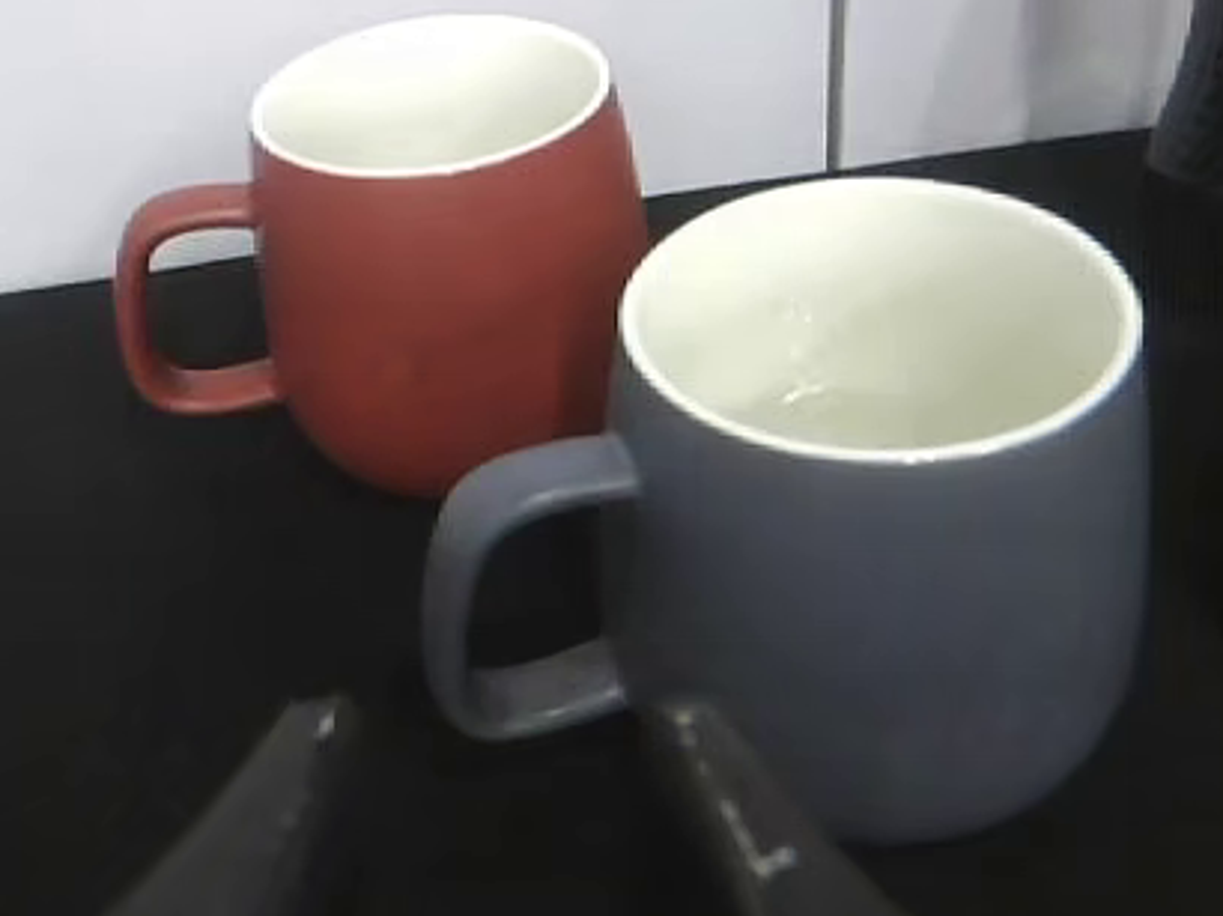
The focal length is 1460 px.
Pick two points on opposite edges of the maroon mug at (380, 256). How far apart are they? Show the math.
Actual size ≈ 10.2 cm
Opposite edges: (329, 456), (442, 19)
Size in the image = √((442 − 329)² + (456 − 19)²) = 451 px
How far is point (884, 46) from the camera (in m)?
0.41
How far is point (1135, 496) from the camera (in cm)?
21.8
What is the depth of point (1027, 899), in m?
0.23
